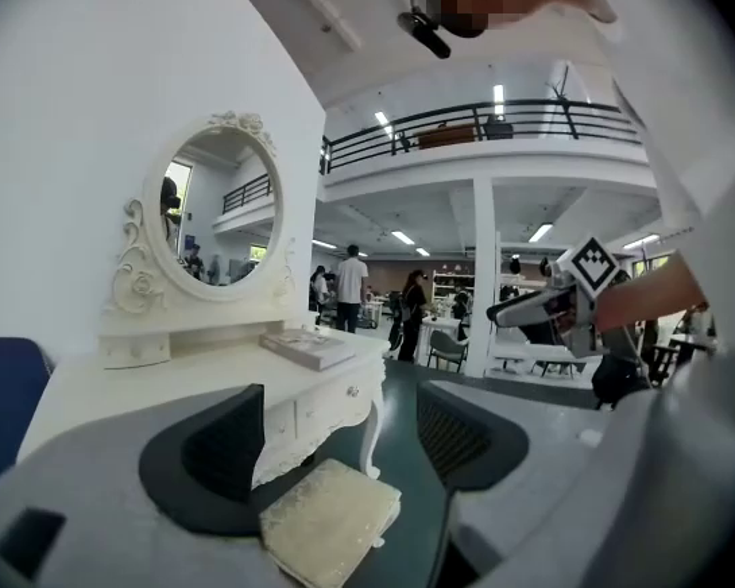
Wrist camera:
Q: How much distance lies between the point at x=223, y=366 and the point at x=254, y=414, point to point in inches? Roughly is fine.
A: Estimated: 19 in.
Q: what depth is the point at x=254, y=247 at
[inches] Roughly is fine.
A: Its depth is about 28 in.
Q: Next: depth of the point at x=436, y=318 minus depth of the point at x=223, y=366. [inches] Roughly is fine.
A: 121 in.
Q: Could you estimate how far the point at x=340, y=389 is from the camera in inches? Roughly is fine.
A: I'd estimate 21 in.
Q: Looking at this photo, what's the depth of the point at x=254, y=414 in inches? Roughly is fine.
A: 3 in, roughly.
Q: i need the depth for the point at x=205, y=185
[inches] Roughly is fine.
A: Roughly 19 in from the viewpoint.
